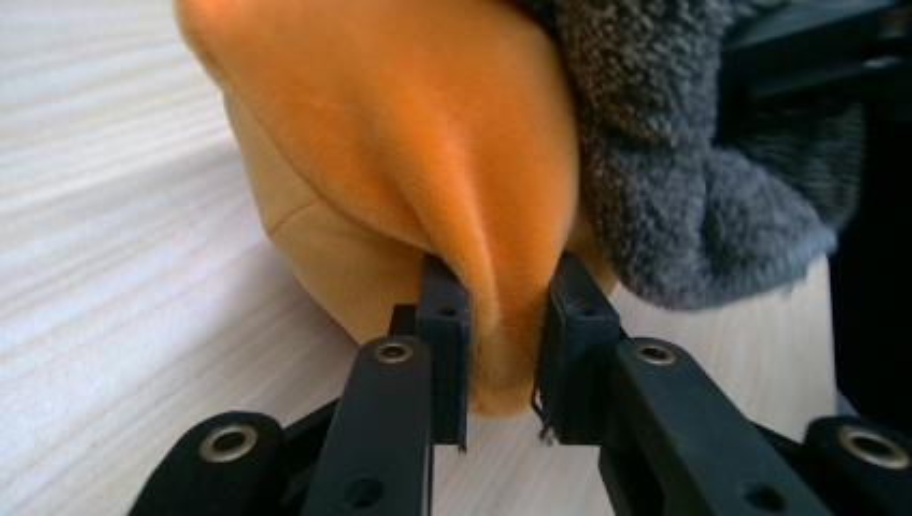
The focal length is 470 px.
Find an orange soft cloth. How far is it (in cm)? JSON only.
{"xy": [401, 99], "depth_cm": 9.8}
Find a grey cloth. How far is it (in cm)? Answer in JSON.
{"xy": [717, 218], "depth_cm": 9.5}
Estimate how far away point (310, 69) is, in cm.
9.2
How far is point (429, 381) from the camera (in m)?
0.064
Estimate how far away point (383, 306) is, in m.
0.114
